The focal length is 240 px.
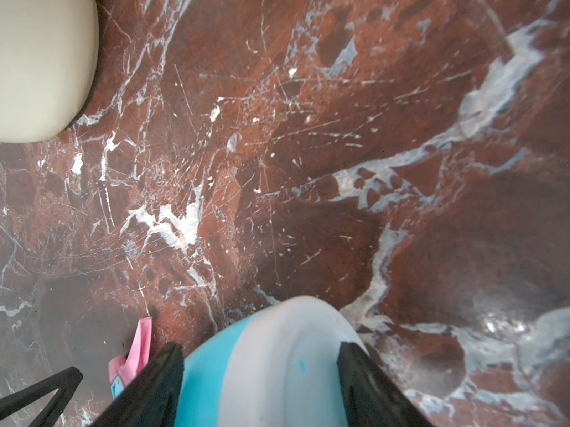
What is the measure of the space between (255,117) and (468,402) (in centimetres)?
16.5

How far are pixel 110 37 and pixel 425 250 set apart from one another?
25.0 cm

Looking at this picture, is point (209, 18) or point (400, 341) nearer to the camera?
point (400, 341)

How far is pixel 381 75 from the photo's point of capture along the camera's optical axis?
116 millimetres

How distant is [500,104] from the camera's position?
10.4 centimetres

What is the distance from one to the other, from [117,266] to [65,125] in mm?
121

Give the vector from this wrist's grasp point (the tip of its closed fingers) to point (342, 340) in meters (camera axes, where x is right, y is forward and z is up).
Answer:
(0.034, 0.009, 0.002)

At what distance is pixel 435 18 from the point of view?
4.25 inches

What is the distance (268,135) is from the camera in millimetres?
137

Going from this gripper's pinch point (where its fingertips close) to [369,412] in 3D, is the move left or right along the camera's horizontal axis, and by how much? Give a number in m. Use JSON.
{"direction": "right", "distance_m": 0.035}

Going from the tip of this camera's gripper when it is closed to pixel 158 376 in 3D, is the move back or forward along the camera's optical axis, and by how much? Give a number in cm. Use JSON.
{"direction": "back", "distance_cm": 2.3}

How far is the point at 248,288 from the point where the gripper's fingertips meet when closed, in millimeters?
58

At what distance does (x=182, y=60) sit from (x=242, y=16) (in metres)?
0.047

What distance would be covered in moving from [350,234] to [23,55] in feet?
0.713

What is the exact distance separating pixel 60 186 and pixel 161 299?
0.156m

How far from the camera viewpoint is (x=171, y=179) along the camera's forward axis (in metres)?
0.164

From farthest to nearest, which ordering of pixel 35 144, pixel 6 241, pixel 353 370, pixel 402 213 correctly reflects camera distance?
pixel 6 241 > pixel 35 144 > pixel 402 213 > pixel 353 370

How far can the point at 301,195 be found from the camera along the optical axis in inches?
5.26

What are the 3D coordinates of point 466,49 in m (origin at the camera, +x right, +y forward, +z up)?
(0.072, 0.106, 0.062)

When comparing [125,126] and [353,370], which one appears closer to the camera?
[353,370]

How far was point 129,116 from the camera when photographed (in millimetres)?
173

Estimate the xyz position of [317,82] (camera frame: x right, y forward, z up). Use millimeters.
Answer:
(16, 126, 62)

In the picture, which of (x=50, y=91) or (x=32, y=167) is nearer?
(x=50, y=91)

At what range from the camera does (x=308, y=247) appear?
13.5 cm

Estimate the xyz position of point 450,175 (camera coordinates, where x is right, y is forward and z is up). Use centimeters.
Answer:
(7.0, 11.1, 1.5)

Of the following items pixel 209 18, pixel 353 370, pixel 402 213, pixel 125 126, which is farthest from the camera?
pixel 125 126

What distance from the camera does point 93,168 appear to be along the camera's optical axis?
194 millimetres
